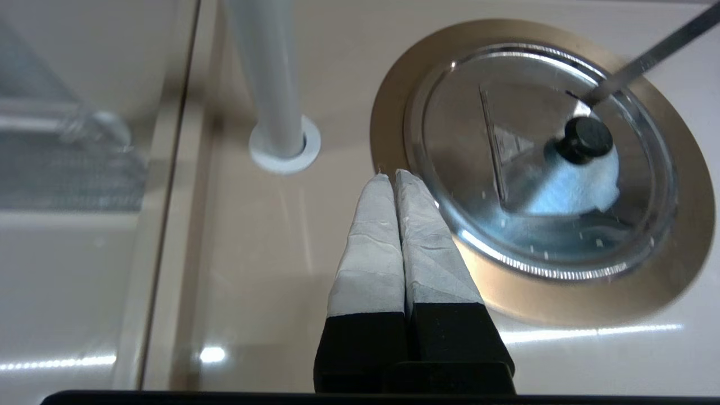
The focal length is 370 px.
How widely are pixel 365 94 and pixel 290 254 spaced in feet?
0.54

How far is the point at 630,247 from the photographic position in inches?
11.73

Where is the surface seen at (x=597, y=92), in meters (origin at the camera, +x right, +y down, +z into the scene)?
(0.224, -0.109, 0.344)

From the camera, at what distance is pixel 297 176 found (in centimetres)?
29.9

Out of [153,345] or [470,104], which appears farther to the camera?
[470,104]

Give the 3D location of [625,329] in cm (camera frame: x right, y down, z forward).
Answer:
(20.0, 9.3, 27.4)

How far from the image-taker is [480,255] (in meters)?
0.28

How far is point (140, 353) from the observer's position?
221 millimetres

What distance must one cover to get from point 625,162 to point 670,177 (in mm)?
42

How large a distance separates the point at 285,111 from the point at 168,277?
134 mm

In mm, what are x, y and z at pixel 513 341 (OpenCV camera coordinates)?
(110, 97, 263)

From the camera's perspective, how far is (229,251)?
0.27 metres

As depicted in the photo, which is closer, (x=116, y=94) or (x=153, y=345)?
(x=153, y=345)

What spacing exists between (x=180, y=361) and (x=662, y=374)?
0.33 m

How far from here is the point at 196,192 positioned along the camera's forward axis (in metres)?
0.26

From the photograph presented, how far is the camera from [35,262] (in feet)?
0.81

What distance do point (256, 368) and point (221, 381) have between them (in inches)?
0.89

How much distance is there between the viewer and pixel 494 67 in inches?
14.24

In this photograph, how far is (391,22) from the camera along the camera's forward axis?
1.254ft

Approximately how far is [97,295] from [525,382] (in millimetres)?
298

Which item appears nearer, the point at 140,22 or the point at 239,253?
the point at 239,253
